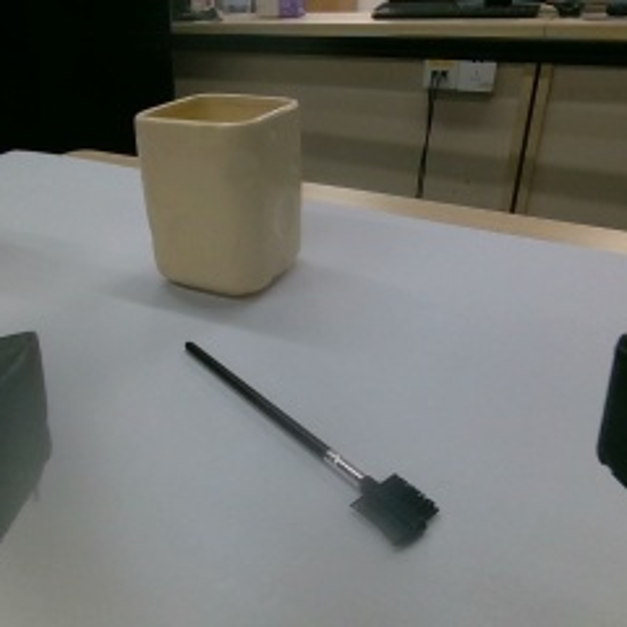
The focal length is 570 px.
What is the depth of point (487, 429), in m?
0.251
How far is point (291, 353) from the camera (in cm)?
30.7
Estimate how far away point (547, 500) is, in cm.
21.6
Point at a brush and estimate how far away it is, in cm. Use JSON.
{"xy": [393, 502], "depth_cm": 21.4}
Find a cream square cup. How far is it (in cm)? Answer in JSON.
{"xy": [220, 142], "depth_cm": 30.6}
